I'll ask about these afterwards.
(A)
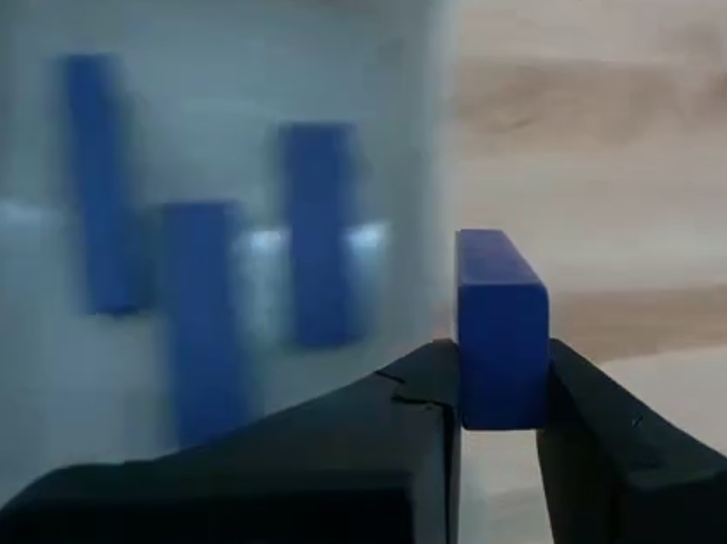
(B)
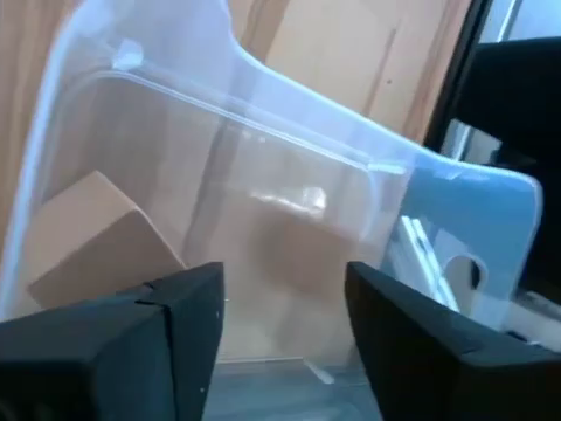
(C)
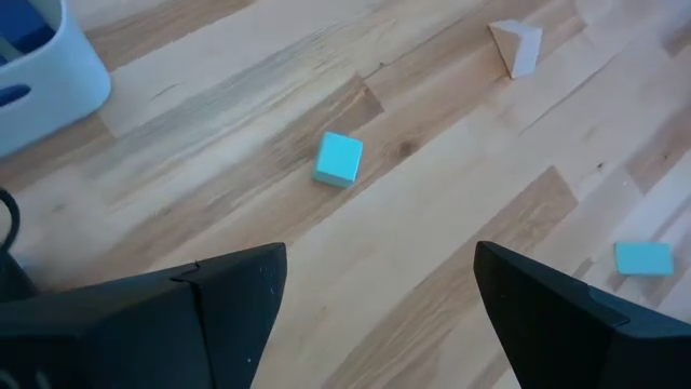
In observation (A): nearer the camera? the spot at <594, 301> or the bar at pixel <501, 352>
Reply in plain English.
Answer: Should be the bar at pixel <501, 352>.
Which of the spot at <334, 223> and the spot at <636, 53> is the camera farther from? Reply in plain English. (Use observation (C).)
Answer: That's the spot at <636, 53>.
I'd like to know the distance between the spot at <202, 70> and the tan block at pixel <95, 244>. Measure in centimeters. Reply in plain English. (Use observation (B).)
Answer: About 9.6 centimetres, straight-line.
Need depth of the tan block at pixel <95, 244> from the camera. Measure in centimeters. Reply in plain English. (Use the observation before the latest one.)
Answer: Looks like 8.1 centimetres.
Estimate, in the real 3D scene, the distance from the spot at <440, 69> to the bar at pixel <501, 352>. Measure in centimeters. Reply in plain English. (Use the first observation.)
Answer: About 17.1 centimetres.
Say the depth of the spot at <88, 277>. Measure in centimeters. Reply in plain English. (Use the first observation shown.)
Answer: 19.5 centimetres from the camera.
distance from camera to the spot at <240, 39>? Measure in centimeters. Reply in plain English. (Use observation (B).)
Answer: Looks like 15.8 centimetres.
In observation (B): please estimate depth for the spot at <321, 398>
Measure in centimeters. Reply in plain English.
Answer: Close to 22.3 centimetres.
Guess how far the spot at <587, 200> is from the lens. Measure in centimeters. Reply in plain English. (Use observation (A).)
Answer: Depth: 23.6 centimetres.
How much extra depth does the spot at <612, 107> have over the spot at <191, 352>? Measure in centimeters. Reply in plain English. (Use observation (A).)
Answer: Roughly 4.3 centimetres.
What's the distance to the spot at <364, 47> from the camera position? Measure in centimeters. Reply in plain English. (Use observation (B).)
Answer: Looks like 20.1 centimetres.
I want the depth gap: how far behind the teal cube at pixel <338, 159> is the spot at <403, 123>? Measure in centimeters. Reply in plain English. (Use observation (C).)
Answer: The spot at <403, 123> is farther by 5.1 centimetres.
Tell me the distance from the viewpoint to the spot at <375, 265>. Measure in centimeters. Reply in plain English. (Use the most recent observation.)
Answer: The depth is 27.8 centimetres.
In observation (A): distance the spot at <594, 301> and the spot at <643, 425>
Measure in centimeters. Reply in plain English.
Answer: Somewhere around 17.6 centimetres.
